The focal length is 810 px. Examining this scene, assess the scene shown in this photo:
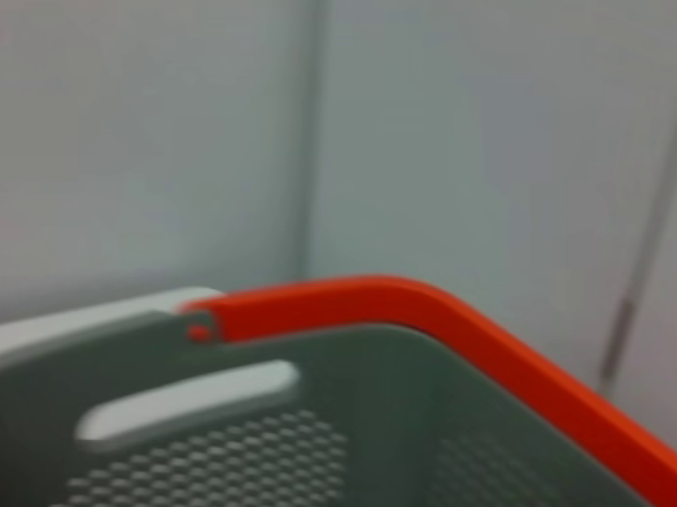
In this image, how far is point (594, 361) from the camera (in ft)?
1.42

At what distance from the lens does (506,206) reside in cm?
48.2

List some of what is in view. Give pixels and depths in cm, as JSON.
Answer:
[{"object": "orange handle", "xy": [444, 328], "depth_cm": 41.0}]

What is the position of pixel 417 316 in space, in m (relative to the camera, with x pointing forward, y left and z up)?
(0.419, -0.041, -0.033)

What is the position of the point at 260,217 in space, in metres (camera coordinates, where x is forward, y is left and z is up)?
(0.780, 0.075, 0.035)

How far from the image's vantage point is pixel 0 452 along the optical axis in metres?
0.34

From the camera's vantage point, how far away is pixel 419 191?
587 millimetres

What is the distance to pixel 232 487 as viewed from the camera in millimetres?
424

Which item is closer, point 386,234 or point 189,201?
point 386,234

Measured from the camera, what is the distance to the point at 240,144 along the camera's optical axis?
0.74 metres

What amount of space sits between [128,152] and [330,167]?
17.1cm

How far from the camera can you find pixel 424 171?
0.58 m

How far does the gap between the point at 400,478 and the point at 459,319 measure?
11.1 cm

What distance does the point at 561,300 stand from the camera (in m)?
0.45

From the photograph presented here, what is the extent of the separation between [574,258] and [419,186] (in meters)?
0.17

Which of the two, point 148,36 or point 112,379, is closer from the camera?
point 112,379

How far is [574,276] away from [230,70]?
383 millimetres

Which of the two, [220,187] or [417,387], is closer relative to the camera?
[417,387]
